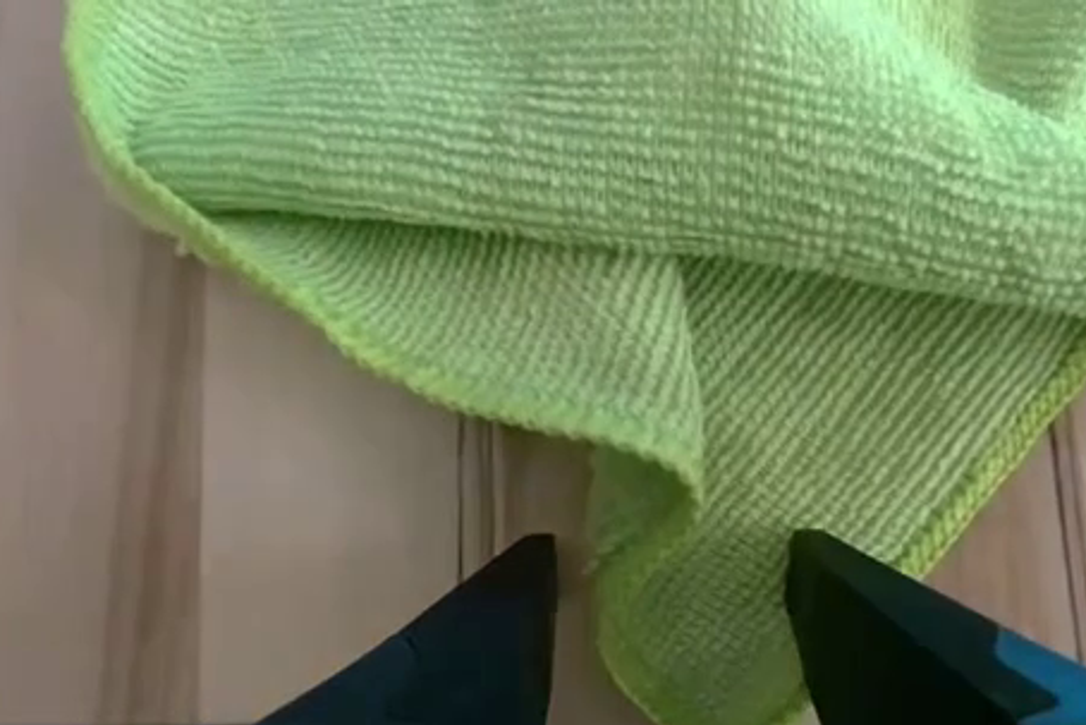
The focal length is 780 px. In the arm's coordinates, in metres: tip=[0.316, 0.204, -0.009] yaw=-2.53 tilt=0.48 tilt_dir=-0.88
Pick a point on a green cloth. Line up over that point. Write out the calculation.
Green cloth: at (704, 575)
Spot straight below the gripper: (682, 565)
Offset right in the picture ≈ 0.002 m
Offset up in the picture ≈ 0.000 m
Picture right, in the arm's axes = (cos(yaw), sin(yaw)) = (cos(-2.53), sin(-2.53)) = (-0.819, -0.574)
Picture up, in the arm's axes = (-sin(yaw), cos(yaw)) = (0.574, -0.819)
Move = offset right × picture right + offset up × picture up = 0.002 × (-0.819, -0.574) + 0.000 × (0.574, -0.819) = (-0.002, -0.001) m
Target = tip + move = (0.316, 0.204) + (-0.002, -0.001) = (0.314, 0.203) m
Distance to move = √((-0.002)² + (-0.001)²) = 0.002 m
Lined up to begin with (within 0.02 m)? 0.002 < 0.02, so yes
